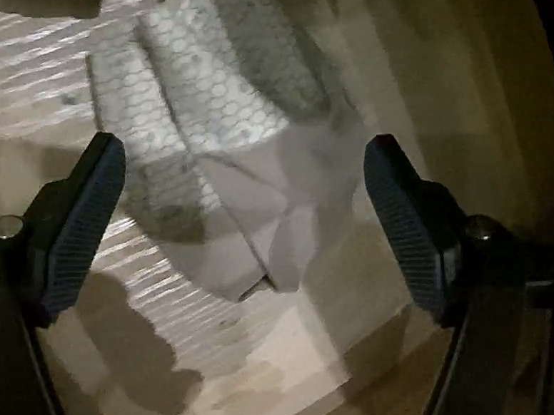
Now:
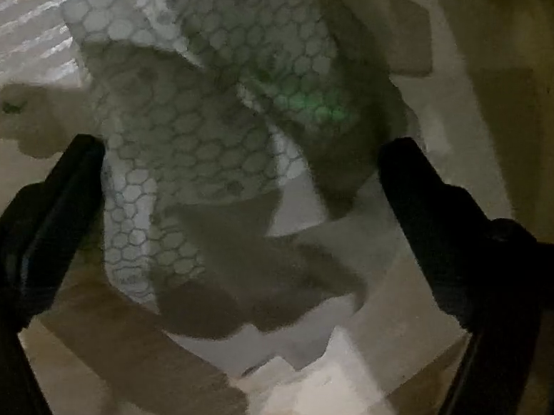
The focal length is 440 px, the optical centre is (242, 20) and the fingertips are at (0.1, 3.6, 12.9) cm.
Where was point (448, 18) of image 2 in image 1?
[389, 56]
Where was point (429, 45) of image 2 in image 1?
[374, 75]
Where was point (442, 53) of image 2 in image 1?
[384, 81]
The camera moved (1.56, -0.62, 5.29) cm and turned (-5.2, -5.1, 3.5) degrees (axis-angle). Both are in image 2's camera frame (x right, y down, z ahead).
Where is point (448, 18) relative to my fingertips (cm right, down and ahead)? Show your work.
In image 1: (389, 56)
Lens distortion: too large to triangulate
Estimated depth ≈ 14.4 cm
Right of the camera ≈ 7.3 cm
Down from the camera ≈ -0.1 cm
From the fingertips = (right, down, depth) - fingertips = (7.3, -0.1, 14.4) - (0.1, 3.6, 12.9) = (7.2, -3.7, 1.5) cm
If I closed now, would that point be between the fingertips? no
